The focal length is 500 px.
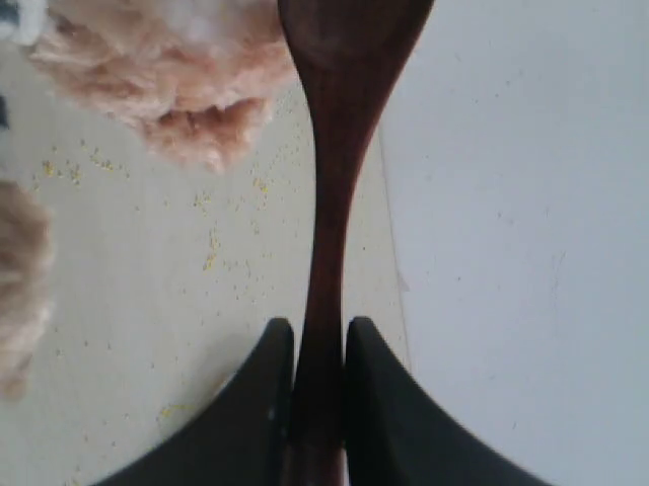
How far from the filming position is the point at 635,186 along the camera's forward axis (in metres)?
0.34

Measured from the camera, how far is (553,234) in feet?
1.27

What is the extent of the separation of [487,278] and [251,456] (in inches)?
15.93

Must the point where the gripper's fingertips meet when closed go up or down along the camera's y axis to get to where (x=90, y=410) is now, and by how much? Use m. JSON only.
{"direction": "down", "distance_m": 0.072}

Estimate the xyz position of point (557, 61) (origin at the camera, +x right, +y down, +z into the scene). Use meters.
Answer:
(0.163, -0.111, 0.350)

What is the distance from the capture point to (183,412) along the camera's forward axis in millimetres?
320

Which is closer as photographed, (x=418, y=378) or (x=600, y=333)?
(x=600, y=333)

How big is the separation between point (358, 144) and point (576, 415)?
16.27 inches

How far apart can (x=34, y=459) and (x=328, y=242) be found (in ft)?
0.79

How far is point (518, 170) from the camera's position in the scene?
1.282ft

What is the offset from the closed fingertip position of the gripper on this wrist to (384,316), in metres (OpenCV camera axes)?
(0.062, 0.061, 0.368)

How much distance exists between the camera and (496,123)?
391 mm

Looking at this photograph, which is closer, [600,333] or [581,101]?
[581,101]

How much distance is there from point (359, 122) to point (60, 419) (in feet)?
0.81

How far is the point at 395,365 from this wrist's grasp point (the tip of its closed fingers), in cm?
3.0

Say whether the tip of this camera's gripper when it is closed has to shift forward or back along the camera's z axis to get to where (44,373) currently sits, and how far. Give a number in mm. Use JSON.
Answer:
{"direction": "forward", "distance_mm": 137}

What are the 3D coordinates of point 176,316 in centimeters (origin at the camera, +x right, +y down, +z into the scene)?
(-9.1, 5.9, 31.3)

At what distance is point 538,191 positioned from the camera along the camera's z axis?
1.263 ft

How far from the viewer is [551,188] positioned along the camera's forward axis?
1.242 ft

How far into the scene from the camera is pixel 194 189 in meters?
0.32

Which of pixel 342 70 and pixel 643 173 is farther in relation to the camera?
pixel 643 173

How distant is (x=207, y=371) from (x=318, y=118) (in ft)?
0.87

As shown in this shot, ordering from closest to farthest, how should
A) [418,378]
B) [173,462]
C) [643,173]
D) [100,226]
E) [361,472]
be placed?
[173,462]
[361,472]
[100,226]
[643,173]
[418,378]

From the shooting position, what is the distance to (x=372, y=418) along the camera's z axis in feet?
0.26

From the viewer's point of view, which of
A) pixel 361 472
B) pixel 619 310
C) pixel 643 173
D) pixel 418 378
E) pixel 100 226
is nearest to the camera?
pixel 361 472

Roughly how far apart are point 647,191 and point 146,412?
35.1 centimetres

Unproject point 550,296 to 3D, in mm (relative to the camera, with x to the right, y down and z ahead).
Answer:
(183, 60, 404)
